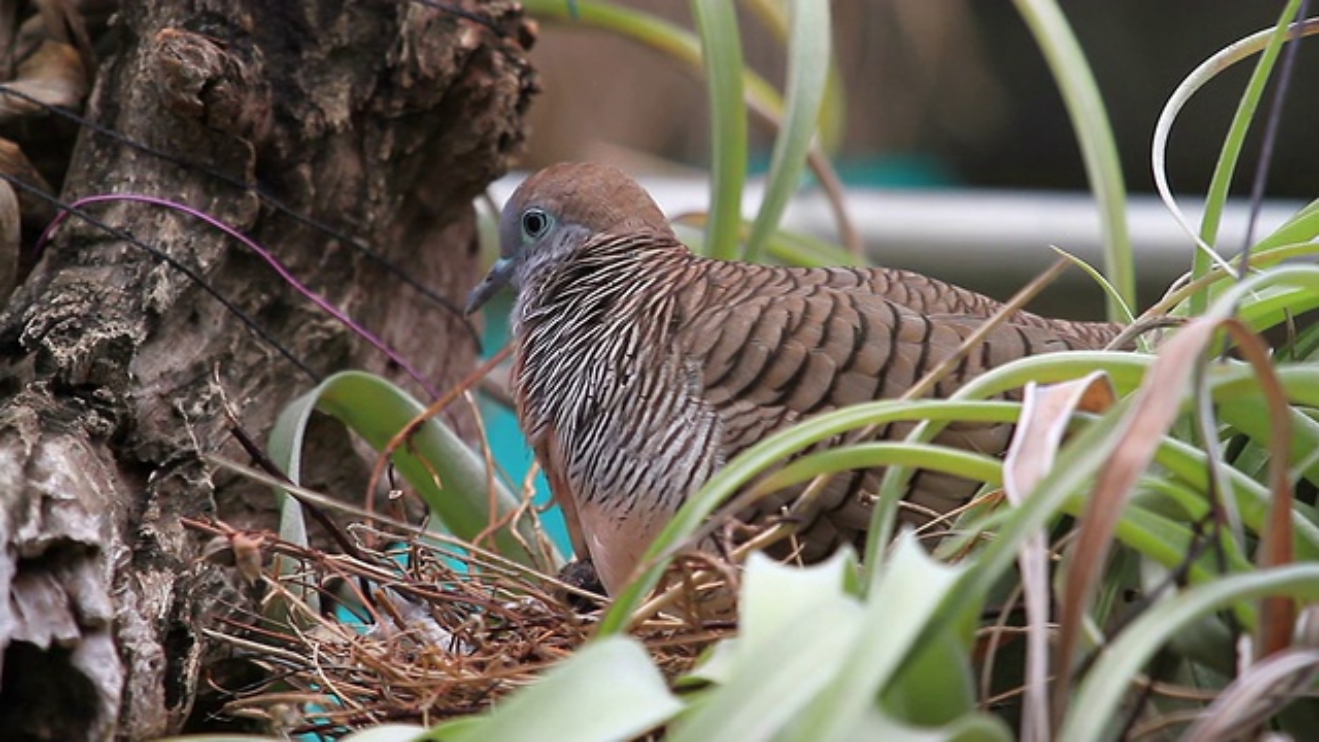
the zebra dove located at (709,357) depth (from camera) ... 60 centimeters
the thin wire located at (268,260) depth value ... 65 centimeters
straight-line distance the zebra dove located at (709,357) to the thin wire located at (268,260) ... 13 centimeters
